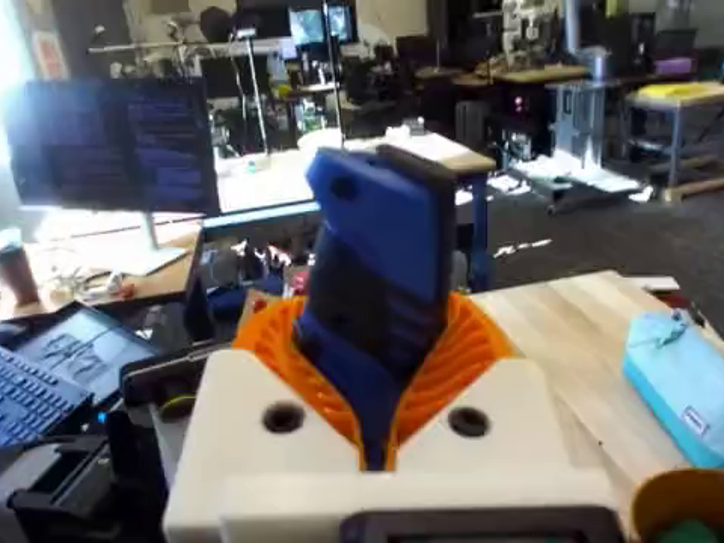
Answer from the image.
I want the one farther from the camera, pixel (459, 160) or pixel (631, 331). Pixel (459, 160).
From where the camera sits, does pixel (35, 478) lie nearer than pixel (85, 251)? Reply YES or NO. YES.
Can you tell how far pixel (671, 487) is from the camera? Around 48.9cm.
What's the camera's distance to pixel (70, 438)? Around 40.8cm.
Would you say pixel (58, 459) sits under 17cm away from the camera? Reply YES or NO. NO.
